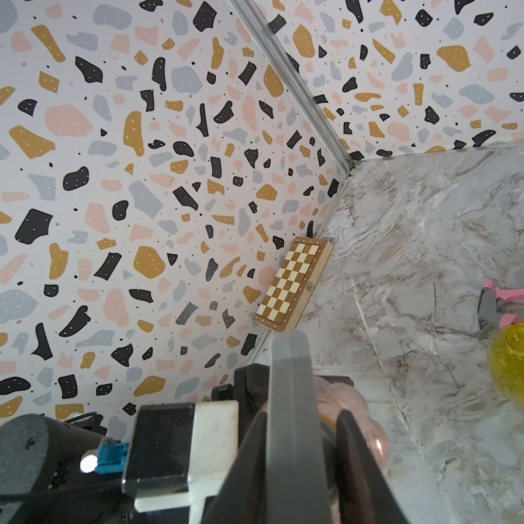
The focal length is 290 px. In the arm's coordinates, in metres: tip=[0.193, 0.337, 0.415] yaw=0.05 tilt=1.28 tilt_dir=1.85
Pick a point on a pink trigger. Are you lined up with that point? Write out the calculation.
Pink trigger: at (489, 308)
Going straight down, the gripper lands at: (305, 427)
Gap right in the image ≈ 0.057 m
Gap up in the image ≈ 0.224 m
Image right, in the arm's axes = (cos(yaw), sin(yaw)) = (cos(0.05), sin(0.05)) = (0.999, 0.050)
Image up, in the arm's axes = (-sin(yaw), cos(yaw)) = (-0.050, 0.999)
Move = gap right × image right + gap up × image up = 0.057 × (0.999, 0.050) + 0.224 × (-0.050, 0.999) = (0.046, 0.227) m
Target = tip + move = (0.193, 0.337) + (0.046, 0.227) = (0.239, 0.564) m
Length of the move = √(0.046² + 0.227²) = 0.232 m
Lined up (within 0.02 m)? 0.232 ≥ 0.02, so no
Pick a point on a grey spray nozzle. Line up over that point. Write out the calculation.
Grey spray nozzle: at (292, 394)
Going straight down, the gripper lands at: (305, 427)
Gap right in the image ≈ 0.009 m (measured parallel to the ground, though from here the point appears left of the landing spot)
Gap up in the image ≈ 0.004 m
Image right, in the arm's axes = (cos(yaw), sin(yaw)) = (cos(0.05), sin(0.05)) = (0.999, 0.050)
Image up, in the arm's axes = (-sin(yaw), cos(yaw)) = (-0.050, 0.999)
Move = gap right × image right + gap up × image up = 0.009 × (0.999, 0.050) + 0.004 × (-0.050, 0.999) = (0.009, 0.004) m
Target = tip + move = (0.193, 0.337) + (0.009, 0.004) = (0.202, 0.341) m
Length of the move = √(0.009² + 0.004²) = 0.010 m
Lined up before the move (within 0.02 m)? 0.010 < 0.02, so yes
